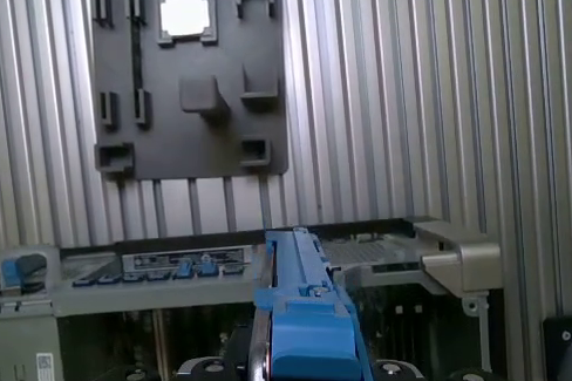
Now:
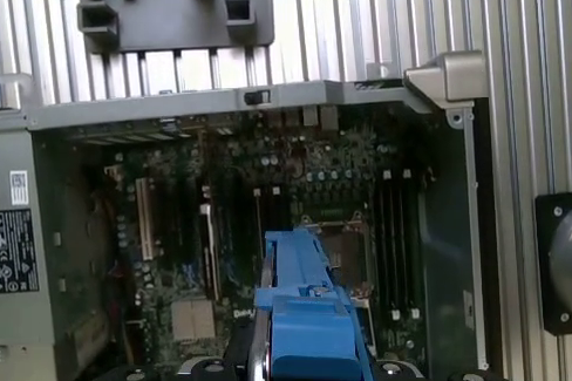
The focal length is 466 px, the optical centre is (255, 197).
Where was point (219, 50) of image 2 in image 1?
[233, 178]
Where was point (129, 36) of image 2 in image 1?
[144, 166]
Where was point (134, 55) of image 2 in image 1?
[149, 182]
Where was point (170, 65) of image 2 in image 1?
[185, 190]
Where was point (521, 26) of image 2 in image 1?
[531, 156]
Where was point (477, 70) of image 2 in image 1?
[492, 261]
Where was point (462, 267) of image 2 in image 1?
out of view
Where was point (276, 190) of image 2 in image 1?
hidden
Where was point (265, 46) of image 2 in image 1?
[279, 174]
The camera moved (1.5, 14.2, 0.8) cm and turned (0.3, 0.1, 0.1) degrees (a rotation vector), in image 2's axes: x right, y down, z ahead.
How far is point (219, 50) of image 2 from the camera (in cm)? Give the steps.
In image 1: (233, 178)
Lens distortion: small
Corrected for the turn = (233, 178) rotated by (-0.3, -0.1, -0.1) degrees = (232, 180)
Parallax in y = 180 - 50 = 130 px
Pixels from centre = 180 - 197 = -17 px
Depth = (focal length · move down - pixels from centre · move ahead) / parallax = (466 · 14.2 - (-17) · 0.8) / 130 = (6617.2 - (-13.6)) / 130 = 6630.8 / 130 = 51.0 cm
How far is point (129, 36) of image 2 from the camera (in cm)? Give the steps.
In image 1: (144, 166)
Lens distortion: small
Corrected for the turn = (144, 166) rotated by (-0.3, -0.1, -0.1) degrees = (143, 169)
Parallax in y = 169 - 36 = 133 px
Pixels from centre = 169 - 197 = -28 px
Depth = (focal length · move down - pixels from centre · move ahead) / parallax = (466 · 14.2 - (-28) · 0.8) / 133 = (6617.2 - (-22.4)) / 133 = 6639.6 / 133 = 49.9 cm
